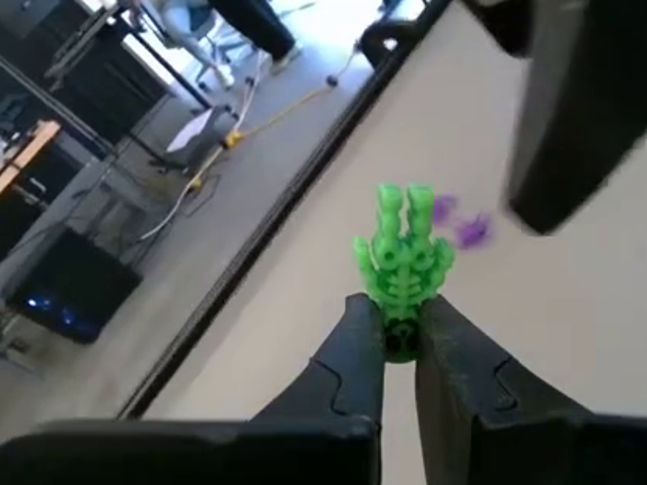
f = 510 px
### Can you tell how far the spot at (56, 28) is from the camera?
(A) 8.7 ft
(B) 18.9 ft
(A)

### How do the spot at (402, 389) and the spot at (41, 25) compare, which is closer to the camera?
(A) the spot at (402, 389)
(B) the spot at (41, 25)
(A)

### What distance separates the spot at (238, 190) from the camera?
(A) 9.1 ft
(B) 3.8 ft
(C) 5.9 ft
(A)

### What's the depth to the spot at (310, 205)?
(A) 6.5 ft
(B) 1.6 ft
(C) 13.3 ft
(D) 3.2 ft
(B)

